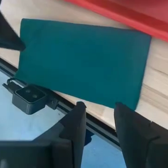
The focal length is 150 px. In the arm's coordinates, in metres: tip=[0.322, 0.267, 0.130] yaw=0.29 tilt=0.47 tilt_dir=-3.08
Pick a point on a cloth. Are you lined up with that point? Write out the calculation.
Cloth: at (84, 60)
Spot straight below the gripper: (134, 75)
Error right in the image ≈ -0.082 m
Error up in the image ≈ 0.018 m
Image right, in the arm's axes = (cos(yaw), sin(yaw)) = (cos(0.29), sin(0.29)) = (0.958, 0.286)
Image up, in the arm's axes = (-sin(yaw), cos(yaw)) = (-0.286, 0.958)
Move = error right × image right + error up × image up = -0.082 × (0.958, 0.286) + 0.018 × (-0.286, 0.958) = (-0.084, -0.006) m
Target = tip + move = (0.322, 0.267) + (-0.084, -0.006) = (0.238, 0.261) m
Length of the move = √((-0.084)² + (-0.006)²) = 0.084 m
Lined up (within 0.02 m)? 0.084 ≥ 0.02, so no
